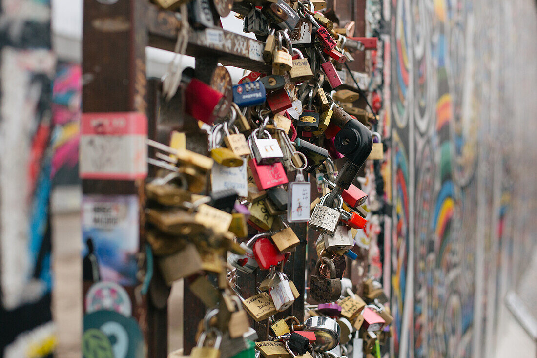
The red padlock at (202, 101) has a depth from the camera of 77.4 centimetres.
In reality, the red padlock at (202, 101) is 4.7 centimetres wide.
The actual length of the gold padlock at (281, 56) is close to 5.6 centimetres.
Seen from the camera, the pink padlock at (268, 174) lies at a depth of 88.0 centimetres.
